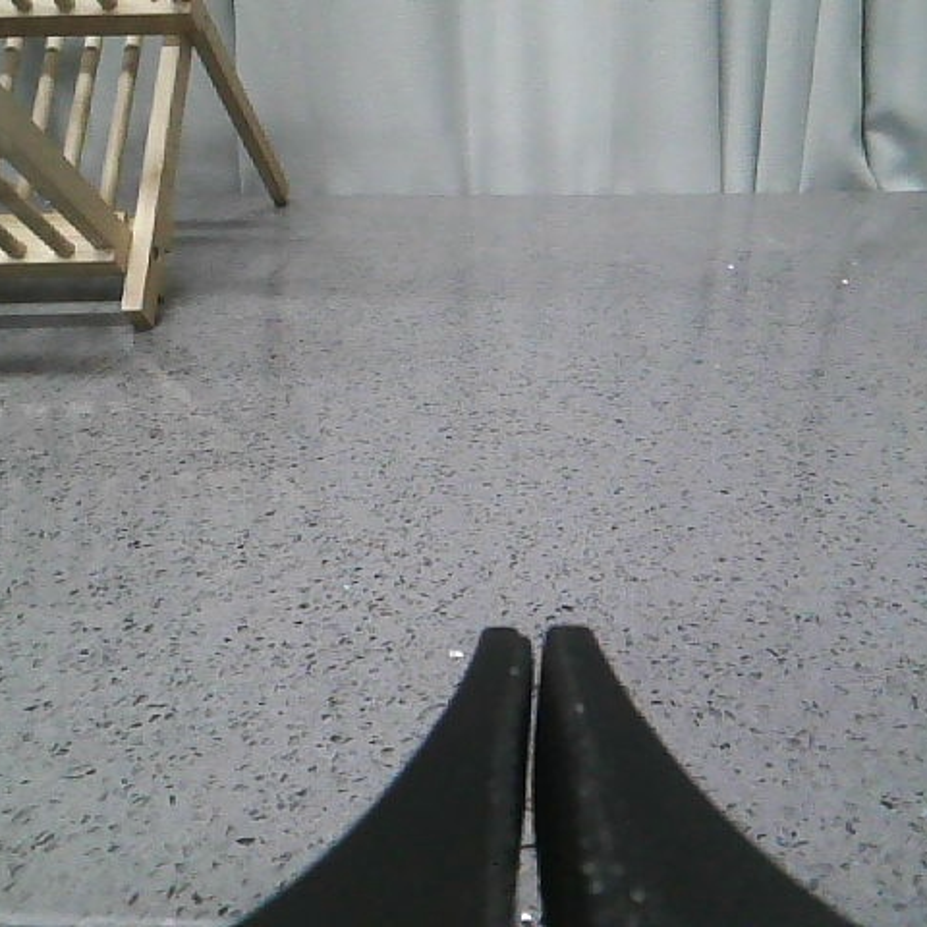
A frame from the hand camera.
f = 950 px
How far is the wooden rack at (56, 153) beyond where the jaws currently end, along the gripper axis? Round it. 32cm
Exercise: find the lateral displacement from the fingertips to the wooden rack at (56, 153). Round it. 20cm to the left
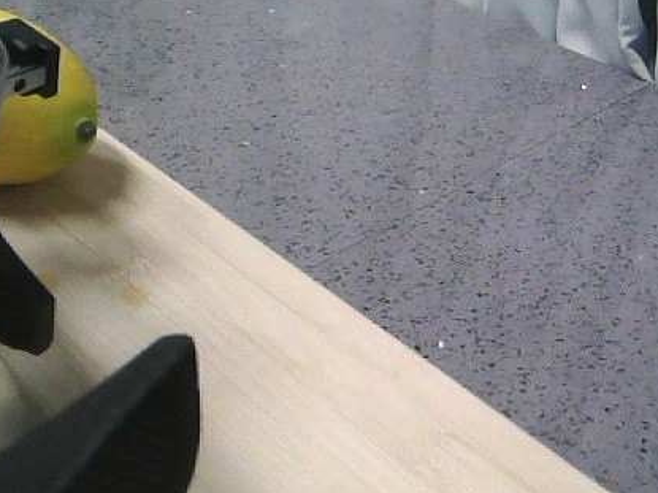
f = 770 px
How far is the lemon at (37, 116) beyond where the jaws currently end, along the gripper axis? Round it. 16cm
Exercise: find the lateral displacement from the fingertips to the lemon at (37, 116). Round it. 14cm to the left
